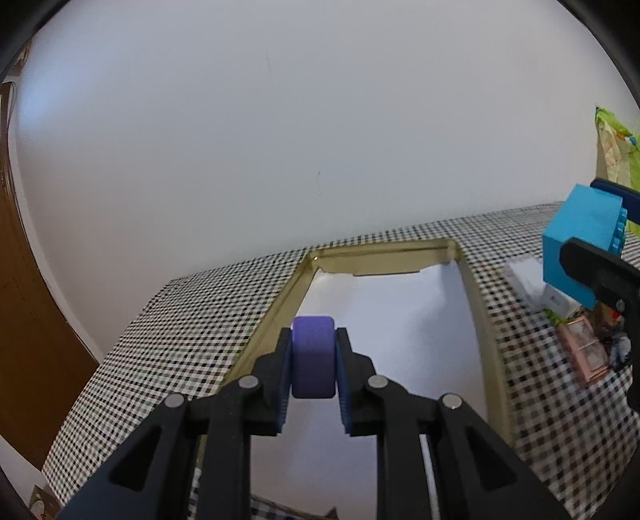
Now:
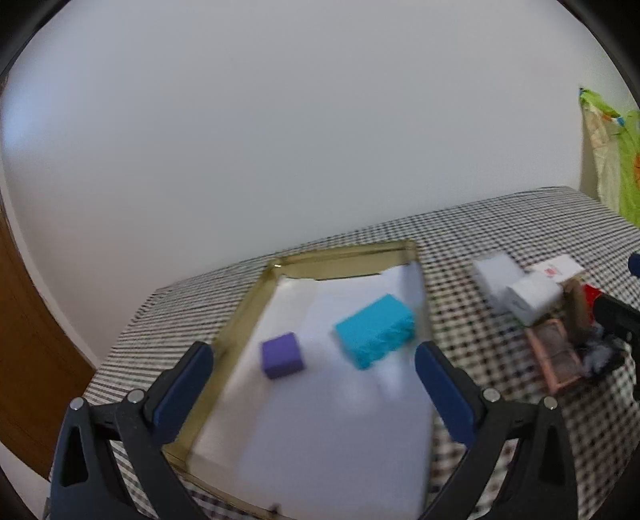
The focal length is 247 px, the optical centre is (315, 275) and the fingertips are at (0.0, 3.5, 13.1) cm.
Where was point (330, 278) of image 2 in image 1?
[368, 274]
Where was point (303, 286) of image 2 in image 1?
[340, 281]
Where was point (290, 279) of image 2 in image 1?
[326, 274]
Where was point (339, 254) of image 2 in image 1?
[377, 250]
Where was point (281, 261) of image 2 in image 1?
[319, 254]
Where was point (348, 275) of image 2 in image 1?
[386, 272]
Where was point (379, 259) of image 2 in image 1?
[418, 256]
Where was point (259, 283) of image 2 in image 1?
[295, 276]
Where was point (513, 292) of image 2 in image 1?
[552, 289]
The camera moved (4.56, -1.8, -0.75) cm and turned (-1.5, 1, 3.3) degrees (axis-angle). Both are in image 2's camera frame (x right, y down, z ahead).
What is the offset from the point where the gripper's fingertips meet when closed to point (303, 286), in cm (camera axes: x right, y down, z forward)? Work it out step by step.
In image 1: (340, 281)
Lens distortion: small
With the camera's turn undone = (340, 281) rotated by (1.5, -1, -3.3) degrees = (336, 273)
Shift in x = 336 - 303 = 33 px
Pixels from centre = 336 - 315 = 21 px
Depth = (focal length × move right - pixels from centre × move ahead) / shift = (247 × 4.56 - 21 × (-0.75)) / 33 = (1126.32 - (-15.75)) / 33 = 1142.07 / 33 = 34.6 cm
Right of the camera = (x - centre x) × depth / focal length = (303 - 315) × 34.6 / 247 = -1.7 cm
Down from the camera = (y - centre y) × depth / focal length = (286 - 275) × 34.6 / 247 = 1.5 cm
Offset = (right, down, depth) - fingertips = (-1.7, 1.5, 34.6) - (0.0, 3.5, 13.1) = (-1.7, -2.0, 21.5) cm
If I closed now, would that point be between the fingertips? no
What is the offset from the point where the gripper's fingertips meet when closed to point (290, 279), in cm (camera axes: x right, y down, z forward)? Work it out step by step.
In image 1: (326, 274)
Lens distortion: small
With the camera's turn undone = (326, 274) rotated by (1.5, -1, -3.3) degrees = (321, 267)
Shift in x = 321 - 290 = 31 px
Pixels from centre = 321 - 315 = 6 px
Depth = (focal length × move right - pixels from centre × move ahead) / shift = (247 × 4.56 - 6 × (-0.75)) / 31 = (1126.32 - (-4.5)) / 31 = 1130.82 / 31 = 36.5 cm
Right of the camera ≈ -3.8 cm
Down from the camera ≈ 0.7 cm
Offset = (right, down, depth) - fingertips = (-3.8, 0.7, 36.5) - (0.0, 3.5, 13.1) = (-3.8, -2.8, 23.4) cm
If I closed now, would that point be between the fingertips? no
